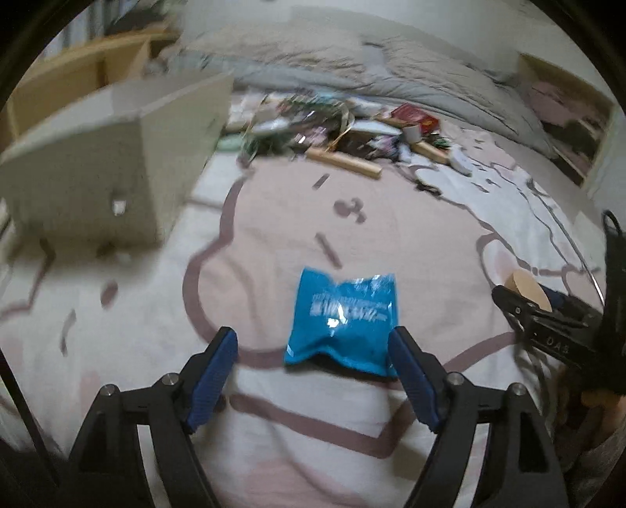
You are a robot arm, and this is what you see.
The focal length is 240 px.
- Check which of the spot at (293, 322) and the spot at (211, 389) is farther from the camera.
= spot at (293, 322)
- How far into the scene is the spot at (248, 375), counting from the camera? Give it in metres. Number only.
= 0.116
- Using depth, how far is the spot at (248, 375) from the spot at (413, 392)? Give it in metres. Number only.
= 0.083
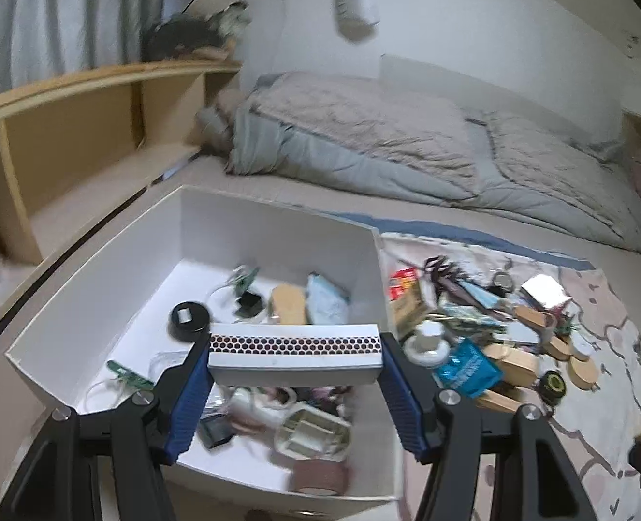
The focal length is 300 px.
- Check which of the spot at (87, 407) and the spot at (144, 373) is farther from the camera.
= spot at (144, 373)
- How far into the scene is the spot at (318, 291), counting from the camera? Give it in metres. Number only.
= 0.380
- Using depth, how far is the spot at (87, 407) from the spot at (237, 268)? Give it in metres. Number only.
= 0.272
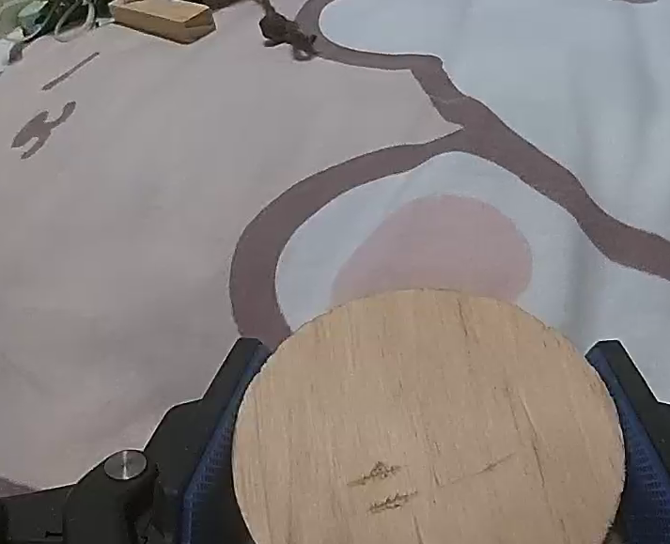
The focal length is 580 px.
- Check which of the spot at (323, 154) and the spot at (306, 392) is farther from the camera.
= spot at (323, 154)
- How far into the scene is the spot at (225, 118), counting from the camera? Give it in metres. Number only.
= 0.196
- Using depth, how far is the spot at (253, 505) from the spot at (225, 118)? Give it in metres. Number only.
= 0.142
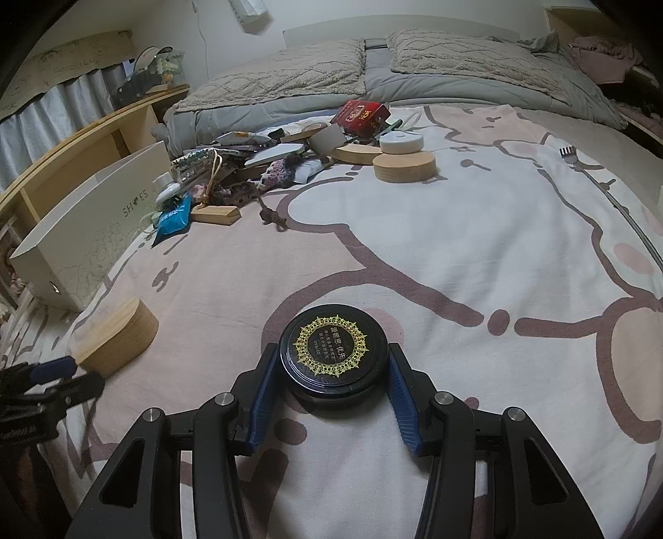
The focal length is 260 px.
- Check which of the spot at (369, 394) and the spot at (313, 219) is farther from the camera.
= spot at (313, 219)
- How far into the scene is the spot at (488, 386), counting from the camera? Give it in metres. Number only.
= 0.088
- Using depth, how far is the spot at (431, 183) from the spot at (269, 457)? Give it in metres. Number only.
= 0.238
